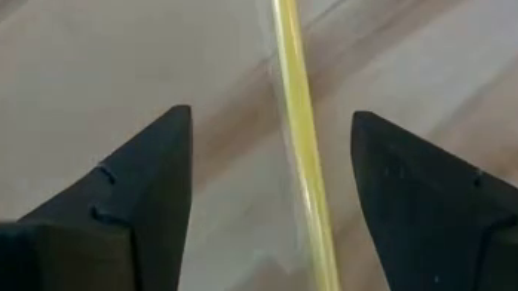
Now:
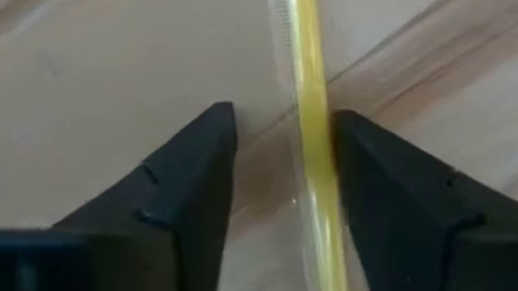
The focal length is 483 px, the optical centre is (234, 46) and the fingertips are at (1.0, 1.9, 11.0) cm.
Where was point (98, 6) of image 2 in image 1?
out of view
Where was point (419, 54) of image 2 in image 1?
[376, 4]
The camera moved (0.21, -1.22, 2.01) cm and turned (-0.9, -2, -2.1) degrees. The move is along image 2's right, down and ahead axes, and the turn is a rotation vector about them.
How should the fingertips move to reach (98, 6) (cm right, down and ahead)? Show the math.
Same point in image 1: out of view, so can't triangulate
Depth ≈ 9.6 cm
Right of the camera = (x − centre x) × depth ÷ focal length = (98 − 234) × 9.6 ÷ 483 = -2.7 cm
Down from the camera = (y − centre y) × depth ÷ focal length = (6 − 46) × 9.6 ÷ 483 = -0.8 cm
From the fingertips = (right, down, depth) − fingertips = (-2.7, -0.8, 9.6) − (1.0, 1.9, 11.0) = (-3.7, -2.7, -1.4) cm
Between the fingers? no
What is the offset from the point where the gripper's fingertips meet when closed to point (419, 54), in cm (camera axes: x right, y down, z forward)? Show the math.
Same point in image 1: (376, 4)
Lens distortion: small
Corrected for the turn = (376, 4) rotated by (0.9, 2, 2.1) degrees = (396, 1)
Shift in y = 1 − 54 = -53 px
Pixels from centre = 1 − 46 = -45 px
Depth = (focal length × move down − pixels from centre × move ahead) ÷ shift = (483 × (-1.22) − (-45) × 2.01) ÷ (-53) = (-589.26 − (-90.45)) ÷ (-53) = -498.81 ÷ (-53) = 9.4 cm
Right of the camera = (x − centre x) × depth ÷ focal length = (419 − 234) × 9.4 ÷ 483 = 3.6 cm
Down from the camera = (y − centre y) × depth ÷ focal length = (54 − 46) × 9.4 ÷ 483 = 0.2 cm
From the fingertips = (right, down, depth) − fingertips = (3.6, 0.2, 9.4) − (1.0, 1.9, 11.0) = (2.6, -1.7, -1.6) cm
Between the fingers? no
